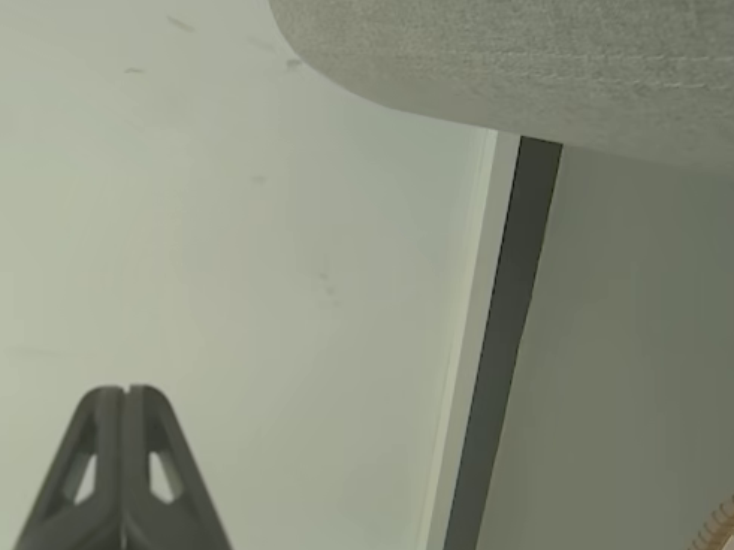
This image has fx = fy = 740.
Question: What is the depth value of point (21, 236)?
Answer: Depth: 573 millimetres.

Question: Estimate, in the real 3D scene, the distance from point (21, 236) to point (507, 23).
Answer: Close to 455 millimetres.

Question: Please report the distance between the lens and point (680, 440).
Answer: About 642 millimetres from the camera.

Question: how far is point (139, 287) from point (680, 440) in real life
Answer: ~451 millimetres

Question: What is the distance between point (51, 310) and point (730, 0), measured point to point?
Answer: Roughly 545 millimetres in a straight line.

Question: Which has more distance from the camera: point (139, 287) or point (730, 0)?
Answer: Probably point (139, 287).

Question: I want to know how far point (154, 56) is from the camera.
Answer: It's 574 millimetres away.

